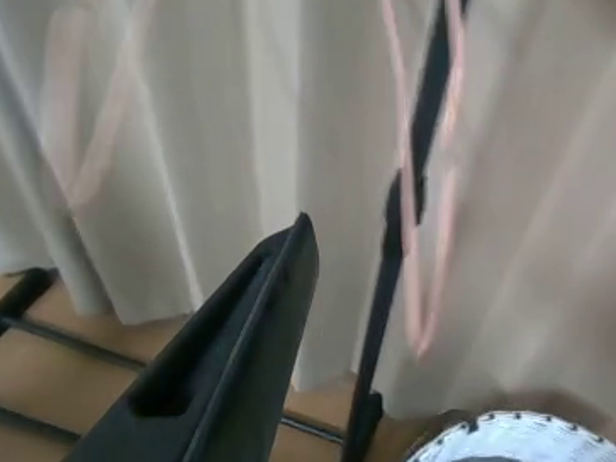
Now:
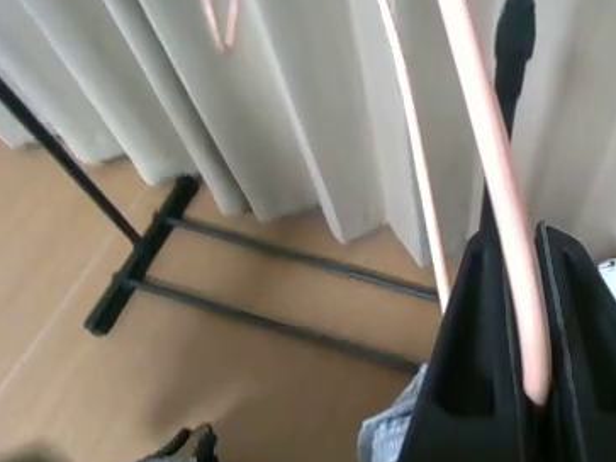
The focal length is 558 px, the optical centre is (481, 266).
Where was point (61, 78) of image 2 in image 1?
out of view
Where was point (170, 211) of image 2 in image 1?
[8, 309]
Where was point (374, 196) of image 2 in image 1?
hidden
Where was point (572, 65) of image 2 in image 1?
[469, 217]
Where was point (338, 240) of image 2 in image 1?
hidden
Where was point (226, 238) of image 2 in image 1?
[73, 344]
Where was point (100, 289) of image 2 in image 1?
out of view
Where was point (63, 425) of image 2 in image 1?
out of view
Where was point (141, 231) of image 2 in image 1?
out of view
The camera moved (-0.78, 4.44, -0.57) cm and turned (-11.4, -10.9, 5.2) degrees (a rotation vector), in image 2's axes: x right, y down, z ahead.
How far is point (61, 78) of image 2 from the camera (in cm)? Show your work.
Match in image 1: out of view, so can't triangulate
Depth by eye ≈ 98.8 cm
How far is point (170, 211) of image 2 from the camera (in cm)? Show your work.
Match in image 1: (8, 309)
Lens distortion: too large to triangulate
Depth by eye ≈ 119.9 cm
